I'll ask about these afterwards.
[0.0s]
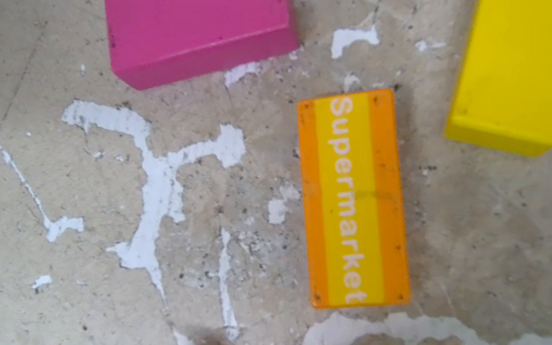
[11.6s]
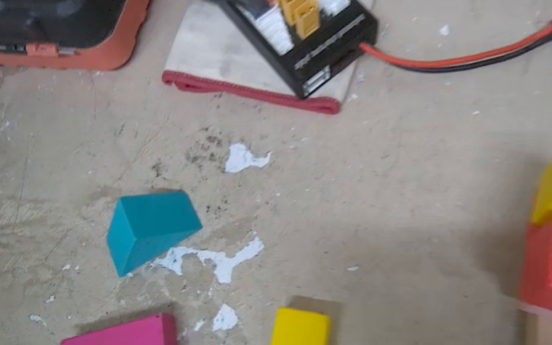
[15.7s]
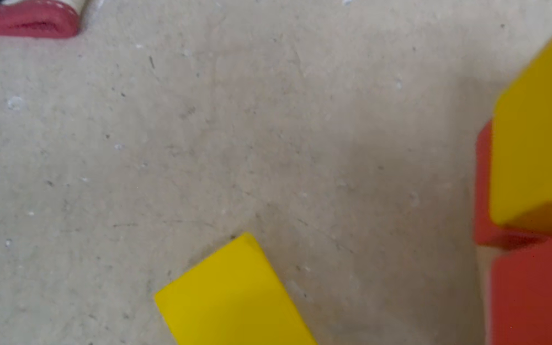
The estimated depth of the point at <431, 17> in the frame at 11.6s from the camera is 27.4cm.
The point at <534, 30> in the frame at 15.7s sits 12.5cm from the camera.
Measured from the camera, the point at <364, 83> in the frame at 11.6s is 26.1cm away.
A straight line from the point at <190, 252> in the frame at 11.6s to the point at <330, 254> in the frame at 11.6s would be 8.6cm long.
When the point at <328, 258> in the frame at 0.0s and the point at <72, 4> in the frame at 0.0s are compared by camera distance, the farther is the point at <72, 4> in the frame at 0.0s.
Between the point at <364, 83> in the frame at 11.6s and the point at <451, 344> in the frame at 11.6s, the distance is 16.6cm.
